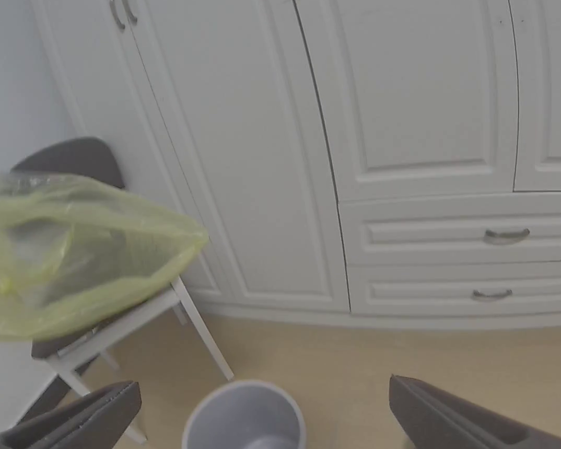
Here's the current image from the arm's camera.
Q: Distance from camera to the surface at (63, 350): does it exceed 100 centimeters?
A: Nope.
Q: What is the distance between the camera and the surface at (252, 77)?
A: 54.3 centimeters.
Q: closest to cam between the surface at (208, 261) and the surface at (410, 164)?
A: The surface at (410, 164).
